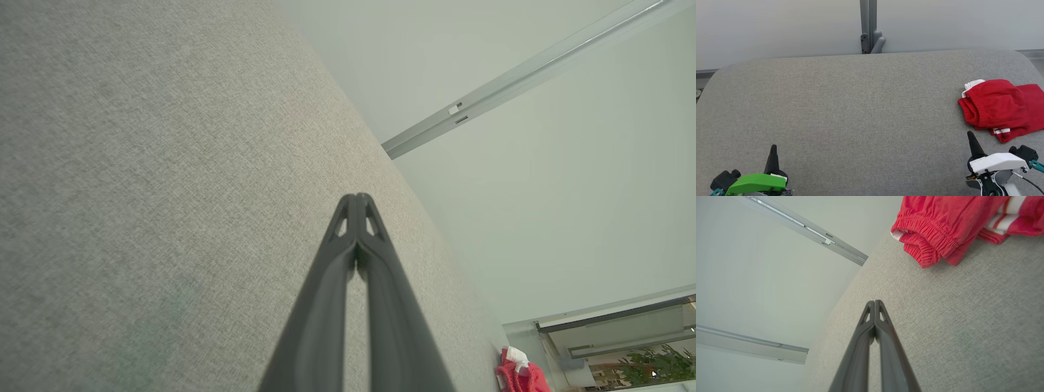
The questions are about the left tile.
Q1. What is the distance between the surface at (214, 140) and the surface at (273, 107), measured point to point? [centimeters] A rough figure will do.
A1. It comes to 8 cm.

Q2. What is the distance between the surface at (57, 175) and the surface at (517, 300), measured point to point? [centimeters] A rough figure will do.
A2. It comes to 132 cm.

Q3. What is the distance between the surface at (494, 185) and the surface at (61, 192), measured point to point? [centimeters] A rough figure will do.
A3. It comes to 89 cm.

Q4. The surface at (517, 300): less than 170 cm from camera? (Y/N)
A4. Y

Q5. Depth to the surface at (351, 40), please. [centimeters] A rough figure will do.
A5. 67 cm from the camera.

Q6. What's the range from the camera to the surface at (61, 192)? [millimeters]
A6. The camera is 111 mm from the surface at (61, 192).

